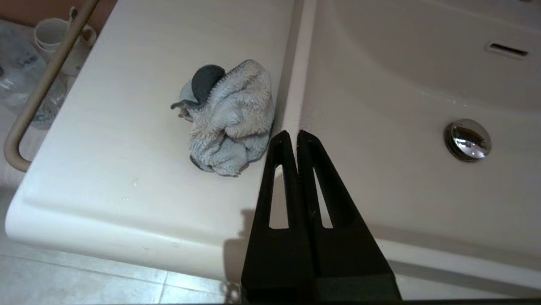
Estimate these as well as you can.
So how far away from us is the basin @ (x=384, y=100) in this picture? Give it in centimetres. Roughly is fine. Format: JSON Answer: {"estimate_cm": 42}
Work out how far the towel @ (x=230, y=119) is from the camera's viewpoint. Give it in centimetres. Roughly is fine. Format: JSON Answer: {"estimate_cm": 25}
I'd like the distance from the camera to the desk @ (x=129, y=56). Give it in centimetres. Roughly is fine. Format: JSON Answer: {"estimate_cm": 33}
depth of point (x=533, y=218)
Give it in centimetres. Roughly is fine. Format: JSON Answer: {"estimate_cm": 39}
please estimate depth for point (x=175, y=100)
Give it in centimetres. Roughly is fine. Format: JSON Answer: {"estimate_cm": 32}
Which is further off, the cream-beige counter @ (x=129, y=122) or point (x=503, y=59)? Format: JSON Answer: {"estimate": "point (x=503, y=59)"}
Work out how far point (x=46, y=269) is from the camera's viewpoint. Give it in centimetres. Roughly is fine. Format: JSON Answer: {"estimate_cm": 105}
